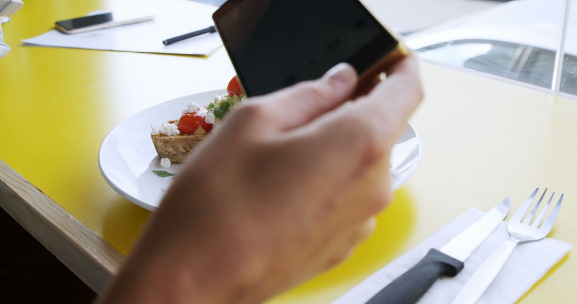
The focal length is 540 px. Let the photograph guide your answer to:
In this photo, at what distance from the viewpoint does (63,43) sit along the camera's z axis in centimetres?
145

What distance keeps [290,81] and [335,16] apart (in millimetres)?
72

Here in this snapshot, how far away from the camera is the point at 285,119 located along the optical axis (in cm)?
34

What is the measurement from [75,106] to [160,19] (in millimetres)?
627

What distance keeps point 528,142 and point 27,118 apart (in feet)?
2.98

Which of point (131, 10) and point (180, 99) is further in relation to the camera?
point (131, 10)

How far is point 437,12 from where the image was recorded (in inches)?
193

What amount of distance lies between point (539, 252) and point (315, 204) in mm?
413

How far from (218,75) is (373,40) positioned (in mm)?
836

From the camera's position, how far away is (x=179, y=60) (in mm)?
1330

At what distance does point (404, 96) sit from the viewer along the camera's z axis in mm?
359

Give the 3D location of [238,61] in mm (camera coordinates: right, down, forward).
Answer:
(-51, -92, 545)

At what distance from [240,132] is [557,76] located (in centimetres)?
104

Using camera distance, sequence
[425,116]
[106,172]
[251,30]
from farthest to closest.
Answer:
[425,116]
[106,172]
[251,30]

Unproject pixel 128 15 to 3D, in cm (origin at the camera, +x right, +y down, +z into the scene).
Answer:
(-50, -42, 167)

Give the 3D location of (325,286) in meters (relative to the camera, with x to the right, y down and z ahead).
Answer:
(0.04, 0.15, 0.59)

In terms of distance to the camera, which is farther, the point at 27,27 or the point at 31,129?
the point at 27,27

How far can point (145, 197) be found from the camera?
2.39 feet

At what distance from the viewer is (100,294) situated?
0.66 metres

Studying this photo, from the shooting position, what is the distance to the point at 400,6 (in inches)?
191

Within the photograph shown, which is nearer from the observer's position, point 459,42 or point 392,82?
point 392,82

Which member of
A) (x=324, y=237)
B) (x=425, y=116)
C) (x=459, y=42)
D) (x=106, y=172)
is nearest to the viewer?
(x=324, y=237)

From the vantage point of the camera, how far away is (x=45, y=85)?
3.93 feet
